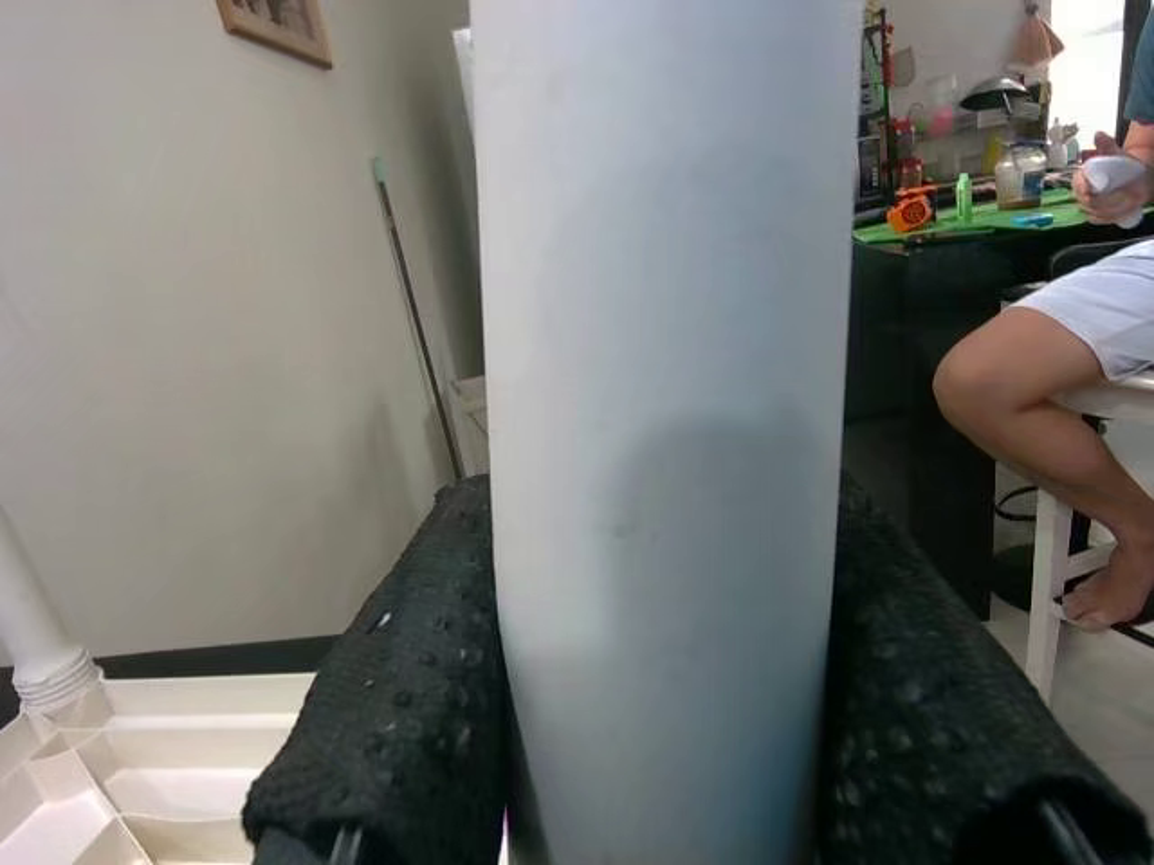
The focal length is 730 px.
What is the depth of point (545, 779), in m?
0.063
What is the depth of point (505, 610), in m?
0.064
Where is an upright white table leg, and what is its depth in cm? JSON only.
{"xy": [657, 361], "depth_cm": 5.5}
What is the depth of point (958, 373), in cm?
98.4
